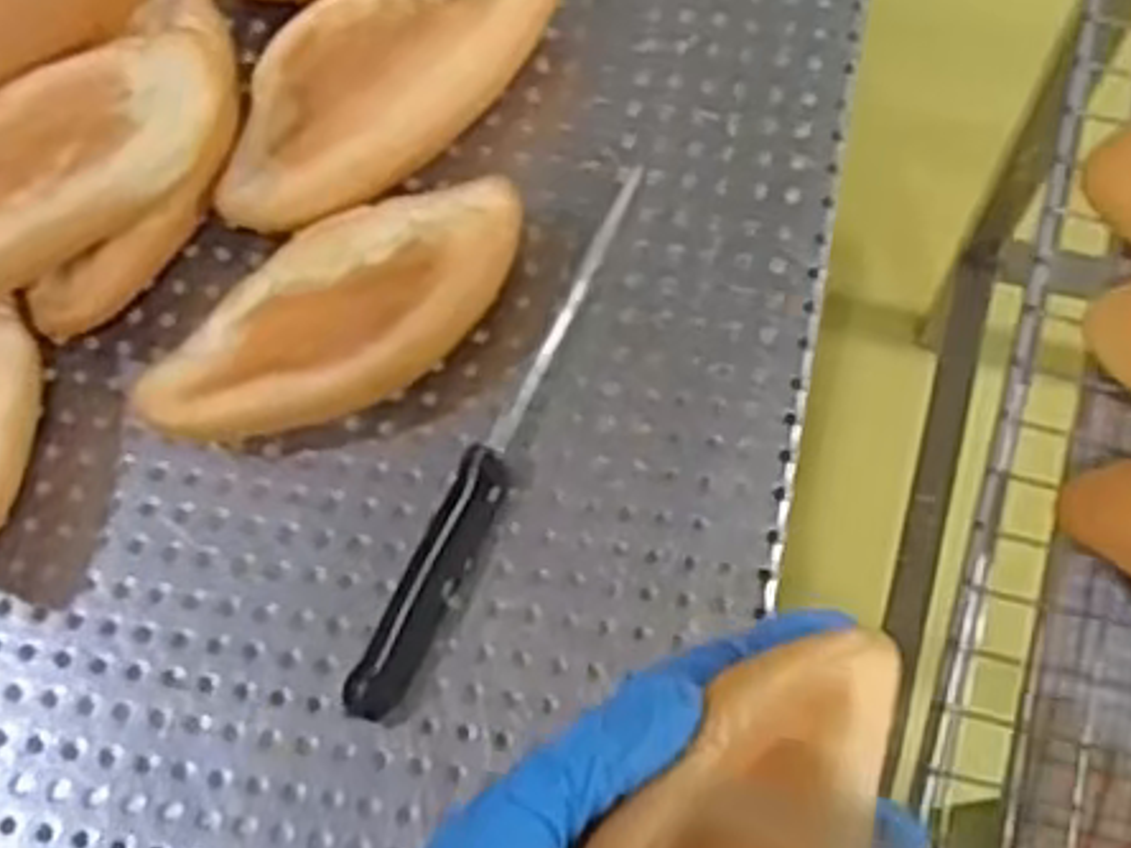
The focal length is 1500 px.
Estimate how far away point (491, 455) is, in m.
0.524
